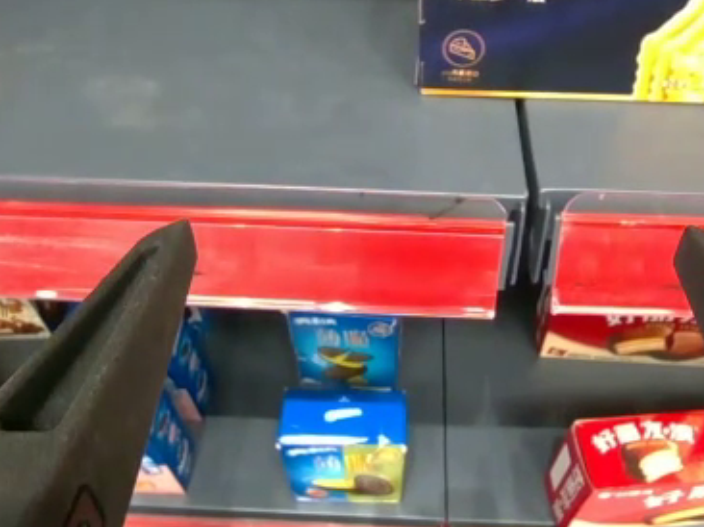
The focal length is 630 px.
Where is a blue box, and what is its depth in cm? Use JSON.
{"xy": [341, 426], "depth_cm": 47.1}
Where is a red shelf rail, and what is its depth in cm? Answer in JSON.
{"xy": [285, 260], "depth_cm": 23.8}
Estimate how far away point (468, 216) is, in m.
0.231
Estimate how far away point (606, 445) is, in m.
0.482
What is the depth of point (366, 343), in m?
0.553
